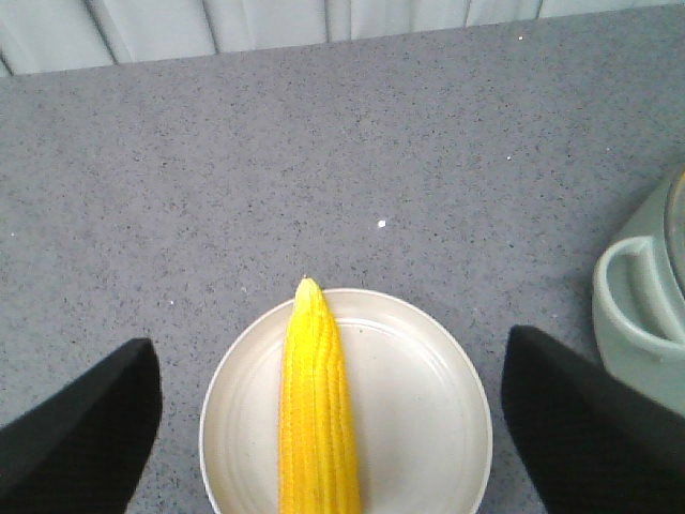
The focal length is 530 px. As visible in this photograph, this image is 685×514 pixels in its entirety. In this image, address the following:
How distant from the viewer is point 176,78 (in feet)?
1.98

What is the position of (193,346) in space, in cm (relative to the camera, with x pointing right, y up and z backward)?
(-10.9, -8.9, -43.0)

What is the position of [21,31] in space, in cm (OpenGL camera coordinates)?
(-33.1, 22.1, -58.2)

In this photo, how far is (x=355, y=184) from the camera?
0.51m

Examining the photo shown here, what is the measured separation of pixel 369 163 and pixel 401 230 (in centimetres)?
8.4

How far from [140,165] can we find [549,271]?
15.58 inches

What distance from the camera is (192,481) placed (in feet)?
1.24

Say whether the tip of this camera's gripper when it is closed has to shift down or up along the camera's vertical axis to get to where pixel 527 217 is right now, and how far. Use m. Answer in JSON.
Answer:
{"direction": "up", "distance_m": 0.046}

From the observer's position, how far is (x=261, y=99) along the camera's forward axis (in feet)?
1.90

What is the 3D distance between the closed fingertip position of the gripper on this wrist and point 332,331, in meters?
0.26

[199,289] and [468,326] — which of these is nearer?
[468,326]

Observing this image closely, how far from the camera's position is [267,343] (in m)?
0.41

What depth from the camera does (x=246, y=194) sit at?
509mm

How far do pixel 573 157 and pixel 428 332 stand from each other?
238mm

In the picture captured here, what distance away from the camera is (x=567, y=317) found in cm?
42.0

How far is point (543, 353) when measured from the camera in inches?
4.07

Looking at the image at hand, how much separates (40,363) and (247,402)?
0.18 metres

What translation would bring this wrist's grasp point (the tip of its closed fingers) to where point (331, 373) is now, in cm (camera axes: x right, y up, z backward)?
(0.1, -6.3, -24.0)

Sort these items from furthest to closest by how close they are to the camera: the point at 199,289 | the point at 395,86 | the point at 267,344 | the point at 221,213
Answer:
the point at 395,86, the point at 221,213, the point at 199,289, the point at 267,344

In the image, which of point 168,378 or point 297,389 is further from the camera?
point 168,378

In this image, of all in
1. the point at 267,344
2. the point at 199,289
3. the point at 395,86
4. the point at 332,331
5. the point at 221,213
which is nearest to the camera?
the point at 332,331

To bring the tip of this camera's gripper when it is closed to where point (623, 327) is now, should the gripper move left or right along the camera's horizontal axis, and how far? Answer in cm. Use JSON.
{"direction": "right", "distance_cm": 15.7}

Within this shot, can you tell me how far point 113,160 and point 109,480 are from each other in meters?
0.50

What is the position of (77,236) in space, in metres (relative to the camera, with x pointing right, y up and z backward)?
(-0.232, 0.000, -0.496)

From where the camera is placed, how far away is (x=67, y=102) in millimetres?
596

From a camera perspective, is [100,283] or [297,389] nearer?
[297,389]

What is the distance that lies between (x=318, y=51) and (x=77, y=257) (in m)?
0.34
